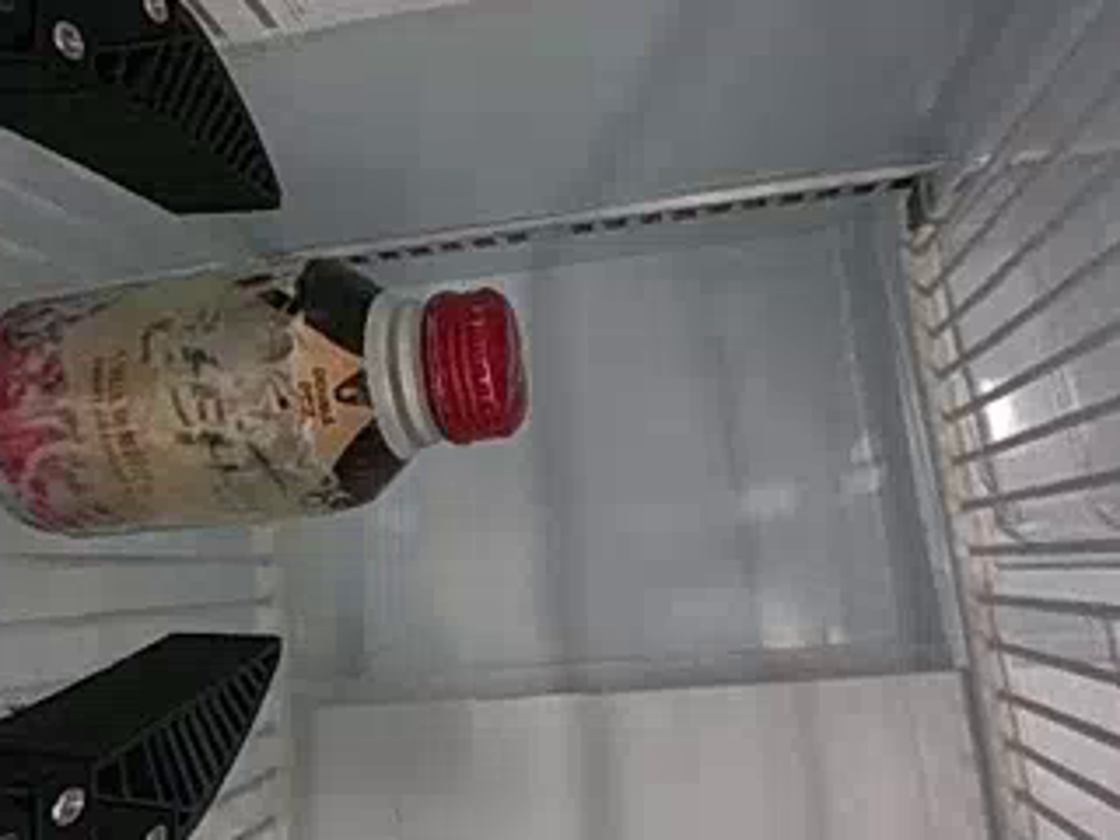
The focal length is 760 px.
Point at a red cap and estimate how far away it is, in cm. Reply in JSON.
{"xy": [470, 330], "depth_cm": 17.7}
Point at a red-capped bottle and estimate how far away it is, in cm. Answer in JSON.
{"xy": [204, 400], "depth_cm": 16.9}
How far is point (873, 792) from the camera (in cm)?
27.8
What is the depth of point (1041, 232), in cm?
20.5
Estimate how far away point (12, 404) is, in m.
0.174
